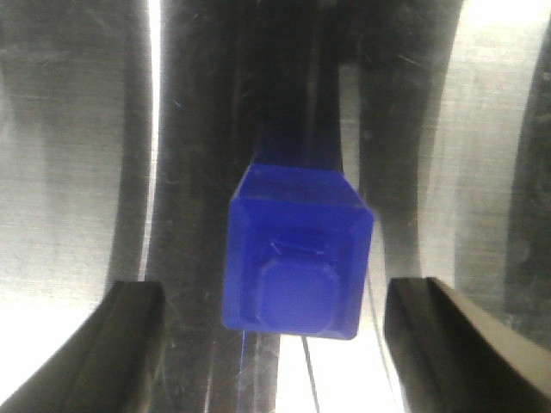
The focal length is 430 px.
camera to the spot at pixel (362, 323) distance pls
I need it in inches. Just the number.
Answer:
8.5
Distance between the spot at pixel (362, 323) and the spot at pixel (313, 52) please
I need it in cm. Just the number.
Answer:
13.5
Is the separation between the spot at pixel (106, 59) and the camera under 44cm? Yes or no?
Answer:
Yes
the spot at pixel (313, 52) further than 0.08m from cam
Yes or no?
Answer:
Yes
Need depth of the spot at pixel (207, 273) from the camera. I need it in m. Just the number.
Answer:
0.213
